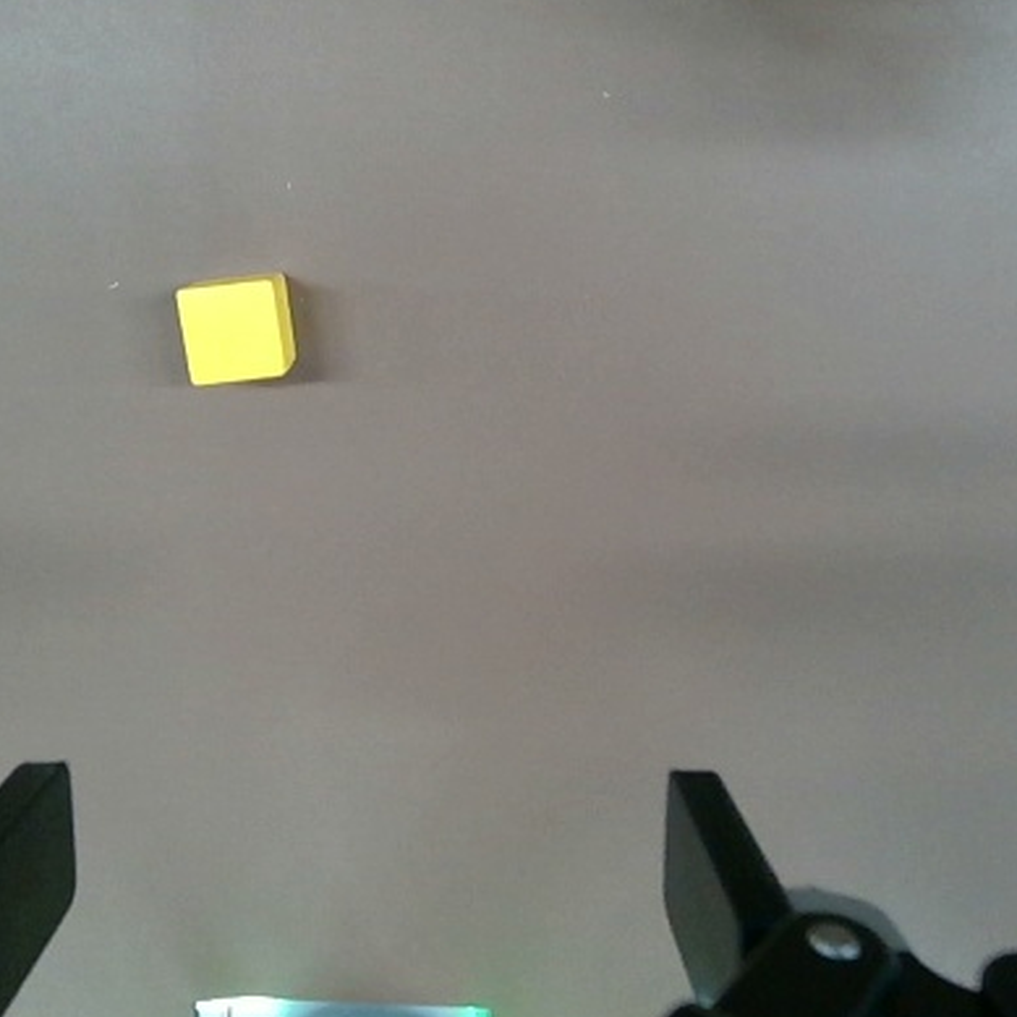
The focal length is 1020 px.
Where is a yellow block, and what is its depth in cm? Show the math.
Location: (239, 325)
Edge pixels: (184, 336), (290, 324)
Apparent span = √((290 − 184)² + (336 − 324)²) = 107 px
True span ≈ 5.5 cm
Distance = focal length × true span ÷ apparent span = 1020 × 5.5 ÷ 107 = 52.4 cm
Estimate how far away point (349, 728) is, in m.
0.618
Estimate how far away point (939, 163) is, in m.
0.536
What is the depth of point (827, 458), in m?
0.574
